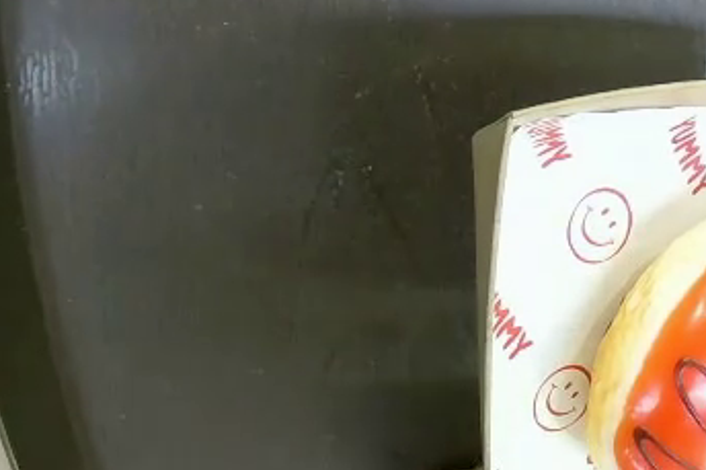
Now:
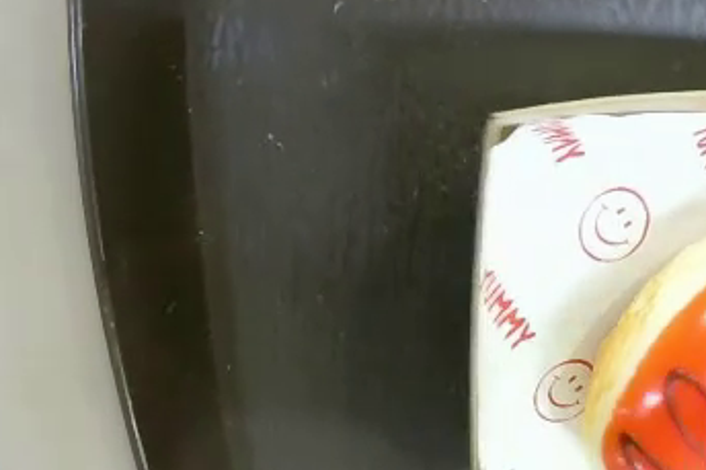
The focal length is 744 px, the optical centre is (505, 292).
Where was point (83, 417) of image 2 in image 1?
out of view
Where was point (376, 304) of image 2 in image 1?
[135, 136]
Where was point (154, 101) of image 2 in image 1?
out of view
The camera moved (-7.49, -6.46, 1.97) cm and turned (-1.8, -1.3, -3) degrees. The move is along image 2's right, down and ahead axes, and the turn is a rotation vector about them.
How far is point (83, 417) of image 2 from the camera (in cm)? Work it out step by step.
In image 1: out of view, so can't triangulate
Depth ~ 19.2 cm
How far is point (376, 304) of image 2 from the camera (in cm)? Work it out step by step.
In image 1: (135, 136)
Lens distortion: too large to triangulate
Depth ~ 19.1 cm
